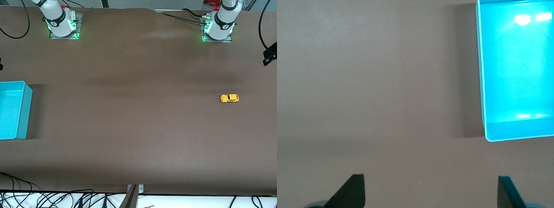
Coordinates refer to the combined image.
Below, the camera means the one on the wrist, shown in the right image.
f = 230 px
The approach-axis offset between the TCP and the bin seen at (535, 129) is 14.3 inches.
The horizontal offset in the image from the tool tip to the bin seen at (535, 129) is 8.6 inches to the right.
